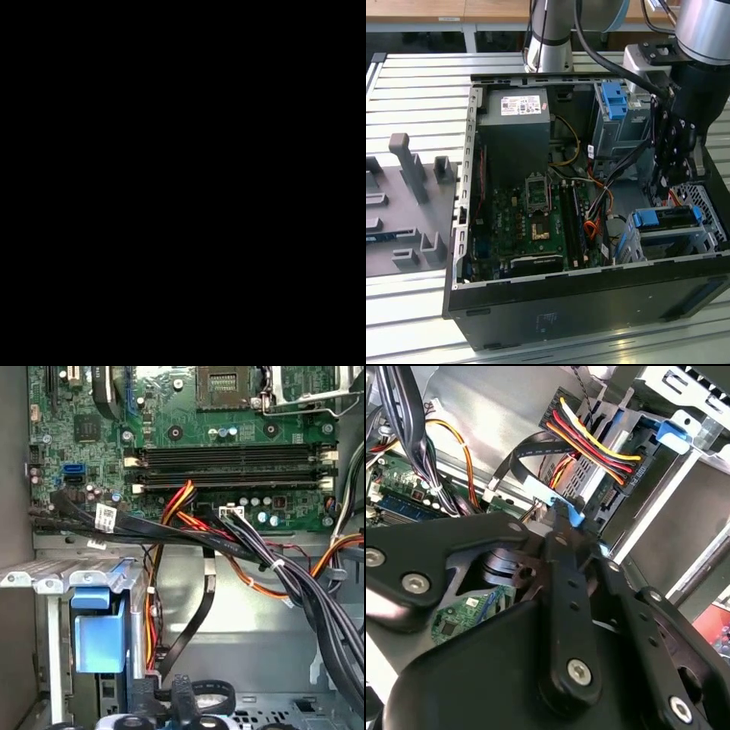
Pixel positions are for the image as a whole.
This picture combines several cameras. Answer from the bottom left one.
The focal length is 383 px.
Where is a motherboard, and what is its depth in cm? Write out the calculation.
Pixel: (215, 400)
Edges: (30, 417), (334, 417)
Apparent size = 334 - 30 = 304 px
Real size ~ 24.1 cm
Depth = focal length * real size / apparent size = 383 * 24.1 / 304 = 30.4 cm
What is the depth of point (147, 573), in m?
0.270
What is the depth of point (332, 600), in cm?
23.1
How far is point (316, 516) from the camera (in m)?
0.298
